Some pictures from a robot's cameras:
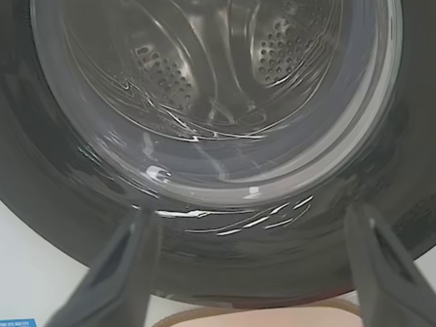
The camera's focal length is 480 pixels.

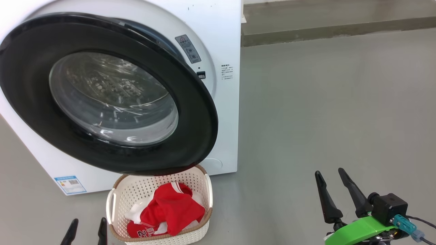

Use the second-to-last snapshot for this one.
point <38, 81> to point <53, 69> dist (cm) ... 1.8
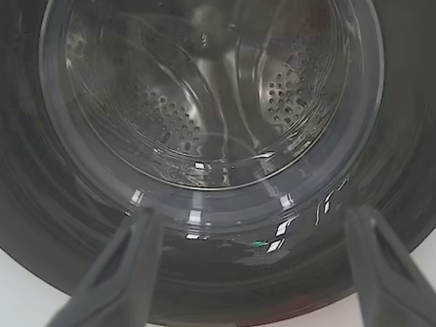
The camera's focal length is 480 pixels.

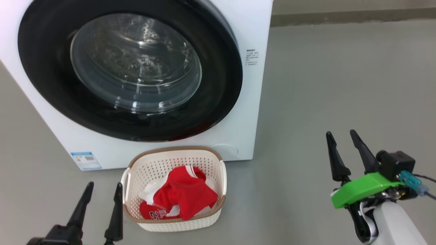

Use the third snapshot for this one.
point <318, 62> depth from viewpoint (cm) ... 45.6
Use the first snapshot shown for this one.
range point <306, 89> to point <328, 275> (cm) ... 18.8
